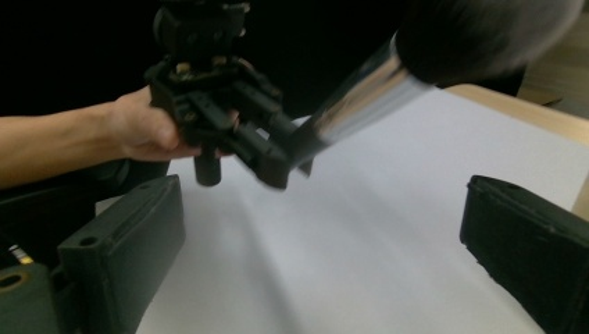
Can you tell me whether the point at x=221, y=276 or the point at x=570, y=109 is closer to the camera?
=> the point at x=221, y=276
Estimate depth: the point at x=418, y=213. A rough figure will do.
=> approximately 30 centimetres
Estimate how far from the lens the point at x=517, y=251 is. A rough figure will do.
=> approximately 7 centimetres
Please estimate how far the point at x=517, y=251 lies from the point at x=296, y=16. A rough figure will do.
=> approximately 97 centimetres
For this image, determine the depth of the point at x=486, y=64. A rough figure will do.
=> approximately 8 centimetres
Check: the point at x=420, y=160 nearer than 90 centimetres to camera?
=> yes
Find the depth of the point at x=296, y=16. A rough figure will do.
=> approximately 91 centimetres
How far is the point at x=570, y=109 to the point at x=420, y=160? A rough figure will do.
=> approximately 167 centimetres
